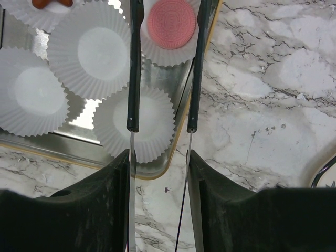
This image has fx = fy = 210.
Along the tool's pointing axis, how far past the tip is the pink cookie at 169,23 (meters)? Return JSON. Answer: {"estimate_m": 0.114}
